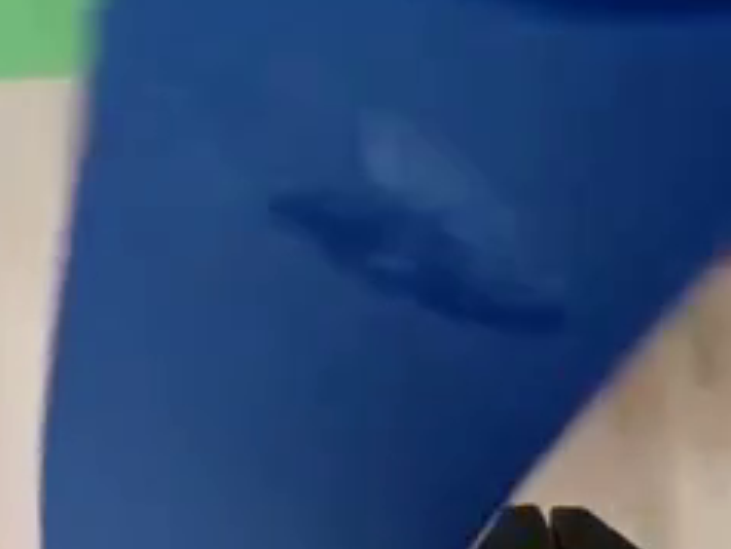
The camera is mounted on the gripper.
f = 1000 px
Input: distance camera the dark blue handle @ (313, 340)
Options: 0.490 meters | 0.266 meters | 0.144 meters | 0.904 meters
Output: 0.144 meters
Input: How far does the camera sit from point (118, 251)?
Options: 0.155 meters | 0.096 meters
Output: 0.155 meters
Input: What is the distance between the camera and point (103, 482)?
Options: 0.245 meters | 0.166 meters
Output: 0.166 meters
